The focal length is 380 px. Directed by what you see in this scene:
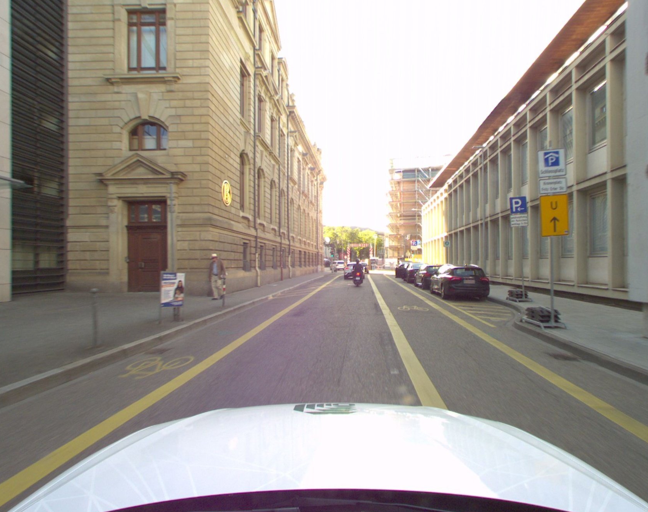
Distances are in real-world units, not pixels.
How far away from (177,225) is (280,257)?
14253 millimetres

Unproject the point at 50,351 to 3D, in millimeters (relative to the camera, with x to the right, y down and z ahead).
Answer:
(-4284, 1470, 5801)

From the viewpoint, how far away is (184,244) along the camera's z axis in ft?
51.7

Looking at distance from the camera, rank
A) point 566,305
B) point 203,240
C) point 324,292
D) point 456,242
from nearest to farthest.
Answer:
point 566,305 → point 203,240 → point 324,292 → point 456,242

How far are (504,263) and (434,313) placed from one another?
12.7m

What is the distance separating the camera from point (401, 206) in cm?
7076

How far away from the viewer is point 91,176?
15967mm

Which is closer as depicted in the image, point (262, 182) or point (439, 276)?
point (439, 276)

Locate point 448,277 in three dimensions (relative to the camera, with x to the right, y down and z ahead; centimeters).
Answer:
(506, 86, 1532)

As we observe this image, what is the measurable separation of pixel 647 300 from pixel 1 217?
17224mm

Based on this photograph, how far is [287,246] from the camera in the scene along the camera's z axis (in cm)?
3273

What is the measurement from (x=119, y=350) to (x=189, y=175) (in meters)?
10.8

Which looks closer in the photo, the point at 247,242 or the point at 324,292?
the point at 324,292

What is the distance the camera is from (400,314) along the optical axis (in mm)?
10758

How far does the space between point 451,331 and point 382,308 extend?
3.99 meters

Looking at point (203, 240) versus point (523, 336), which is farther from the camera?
point (203, 240)

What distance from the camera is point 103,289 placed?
15.7m

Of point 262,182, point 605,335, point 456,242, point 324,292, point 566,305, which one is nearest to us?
point 605,335

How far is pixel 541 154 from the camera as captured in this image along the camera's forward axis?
27.0 feet

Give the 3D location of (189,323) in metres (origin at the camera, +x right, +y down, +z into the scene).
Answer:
(-3.36, 1.66, 9.32)

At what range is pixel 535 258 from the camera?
58.2 feet

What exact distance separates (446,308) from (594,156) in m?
7.64

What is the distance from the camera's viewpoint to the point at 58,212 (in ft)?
51.0
